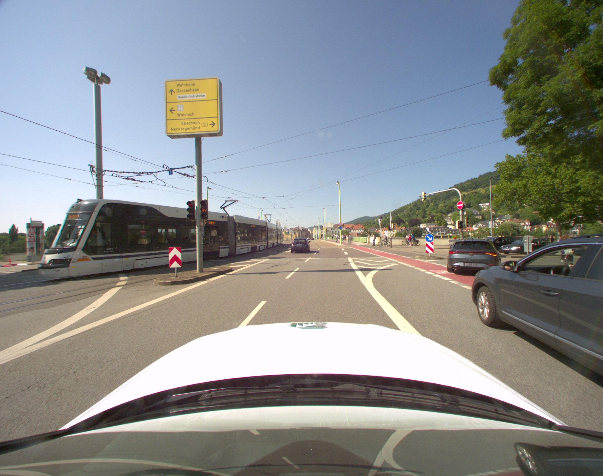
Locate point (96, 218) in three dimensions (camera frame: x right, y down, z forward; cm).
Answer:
(-959, -84, 1035)

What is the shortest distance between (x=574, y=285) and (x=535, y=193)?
40.0 m

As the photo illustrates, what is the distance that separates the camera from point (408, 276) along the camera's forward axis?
8619 mm

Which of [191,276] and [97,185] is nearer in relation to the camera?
[191,276]

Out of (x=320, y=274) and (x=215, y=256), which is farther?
(x=215, y=256)

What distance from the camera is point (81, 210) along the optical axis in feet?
34.2

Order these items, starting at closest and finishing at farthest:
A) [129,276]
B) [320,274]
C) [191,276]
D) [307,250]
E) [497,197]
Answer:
1. [191,276]
2. [320,274]
3. [129,276]
4. [307,250]
5. [497,197]

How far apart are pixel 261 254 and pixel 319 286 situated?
47.0 ft

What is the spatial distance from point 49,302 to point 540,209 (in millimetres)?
48694

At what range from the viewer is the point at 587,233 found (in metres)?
2.43

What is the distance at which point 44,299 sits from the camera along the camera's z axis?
6.18 metres

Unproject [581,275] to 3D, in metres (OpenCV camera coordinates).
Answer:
(2.78, 0.39, 2.27)

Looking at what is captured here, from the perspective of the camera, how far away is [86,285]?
26.5 ft

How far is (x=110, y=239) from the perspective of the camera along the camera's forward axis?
10862 millimetres

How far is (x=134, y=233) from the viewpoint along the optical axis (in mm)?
11499

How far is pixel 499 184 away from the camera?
120ft

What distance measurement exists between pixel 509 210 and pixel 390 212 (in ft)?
78.6

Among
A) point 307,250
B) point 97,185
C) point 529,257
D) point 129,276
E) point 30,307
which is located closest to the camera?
point 529,257

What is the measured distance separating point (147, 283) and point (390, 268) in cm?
1009

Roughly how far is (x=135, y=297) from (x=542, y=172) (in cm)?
4656

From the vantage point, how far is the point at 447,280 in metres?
7.61

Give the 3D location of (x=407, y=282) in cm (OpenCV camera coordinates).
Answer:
(328, 147, 732)
